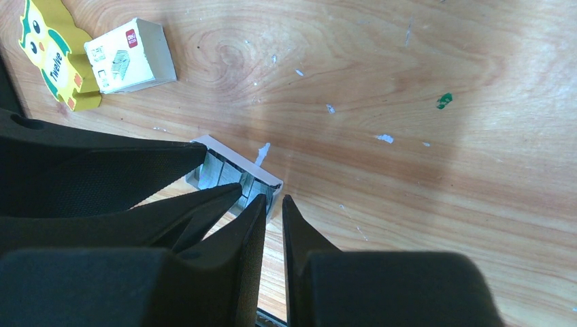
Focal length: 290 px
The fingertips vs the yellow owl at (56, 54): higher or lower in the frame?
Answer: Lower.
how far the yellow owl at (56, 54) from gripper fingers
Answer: 17.8 cm.
